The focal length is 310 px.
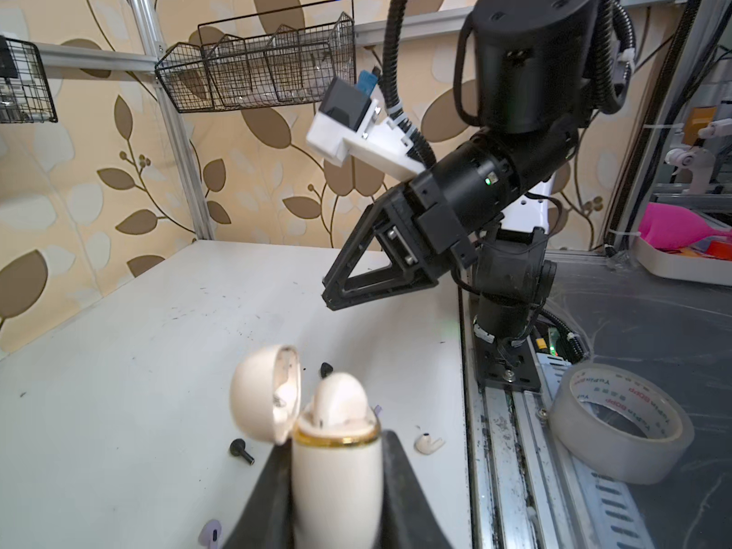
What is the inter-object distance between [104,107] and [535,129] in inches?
31.95

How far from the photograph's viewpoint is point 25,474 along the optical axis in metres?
0.30

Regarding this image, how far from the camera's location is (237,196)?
2.744 feet

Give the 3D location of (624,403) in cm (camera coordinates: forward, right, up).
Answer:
(34.9, 26.9, -12.7)

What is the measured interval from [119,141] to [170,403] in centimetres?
59.2

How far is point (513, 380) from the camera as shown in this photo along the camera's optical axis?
0.39 metres

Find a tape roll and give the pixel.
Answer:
(613,428)

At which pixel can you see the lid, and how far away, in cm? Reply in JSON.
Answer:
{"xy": [264, 399], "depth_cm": 6.5}

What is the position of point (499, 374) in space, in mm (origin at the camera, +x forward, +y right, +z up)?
(395, 162, -115)

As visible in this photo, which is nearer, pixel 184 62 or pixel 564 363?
pixel 564 363

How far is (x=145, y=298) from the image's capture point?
58.6 centimetres

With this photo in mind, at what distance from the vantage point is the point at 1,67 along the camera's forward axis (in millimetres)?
335

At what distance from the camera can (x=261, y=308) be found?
54.6 cm

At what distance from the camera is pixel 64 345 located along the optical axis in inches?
18.44

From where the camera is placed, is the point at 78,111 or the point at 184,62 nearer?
the point at 78,111

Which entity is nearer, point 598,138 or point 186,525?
point 186,525

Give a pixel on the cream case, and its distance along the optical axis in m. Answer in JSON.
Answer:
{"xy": [337, 485], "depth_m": 0.062}

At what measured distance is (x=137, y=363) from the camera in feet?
1.42

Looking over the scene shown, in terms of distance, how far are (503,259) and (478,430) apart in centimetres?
17.7

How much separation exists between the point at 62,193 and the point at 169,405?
48.1cm
